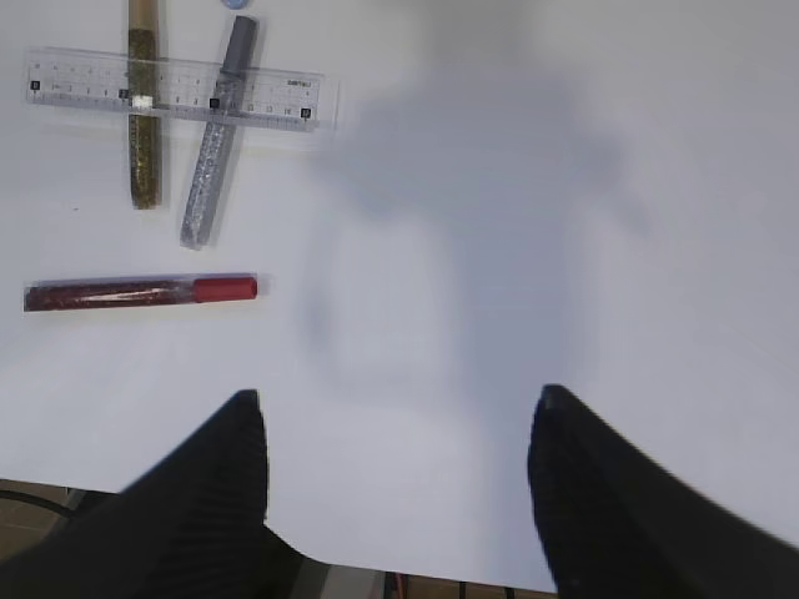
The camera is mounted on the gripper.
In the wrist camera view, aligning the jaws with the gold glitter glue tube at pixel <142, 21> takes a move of 13.5 centimetres left and 6.0 centimetres up.
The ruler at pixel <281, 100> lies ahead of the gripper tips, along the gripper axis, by 25.6 centimetres.
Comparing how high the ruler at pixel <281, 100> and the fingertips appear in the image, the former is higher.
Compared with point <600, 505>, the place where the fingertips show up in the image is higher.
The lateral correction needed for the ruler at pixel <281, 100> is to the left.
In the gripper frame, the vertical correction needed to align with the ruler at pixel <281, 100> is 2.0 centimetres up.
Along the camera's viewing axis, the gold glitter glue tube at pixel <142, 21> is 34.2 centimetres out.
